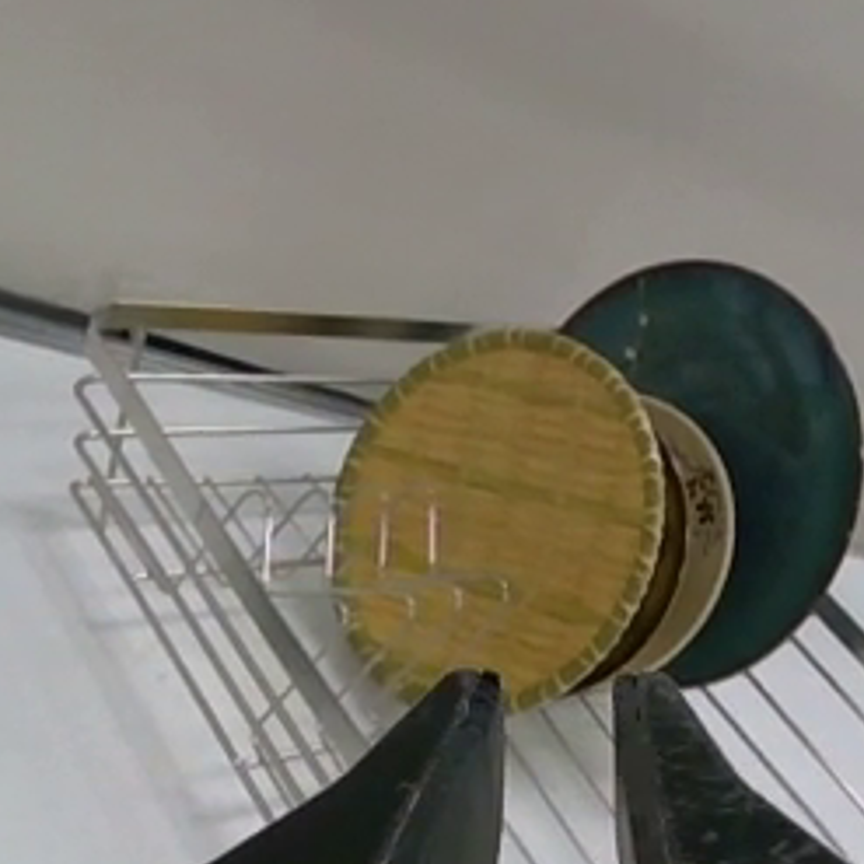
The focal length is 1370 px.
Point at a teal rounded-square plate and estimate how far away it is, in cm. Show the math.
Location: (715, 341)
Endpoints: (680, 262), (792, 630)
Apparent size = √((792 − 680)² + (630 − 262)²) = 385 px
Real size ≈ 18.8 cm
Depth = focal length × real size / apparent size = 1370 × 18.8 / 385 = 66.9 cm
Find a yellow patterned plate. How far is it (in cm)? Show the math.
Location: (505, 470)
Endpoints: (500, 330), (500, 673)
Apparent size = 673 − 330 = 343 px
Real size ≈ 15.5 cm
Depth = focal length × real size / apparent size = 1370 × 15.5 / 343 = 61.9 cm
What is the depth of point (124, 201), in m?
0.73
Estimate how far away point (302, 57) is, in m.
0.70
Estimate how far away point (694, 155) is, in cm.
80.4
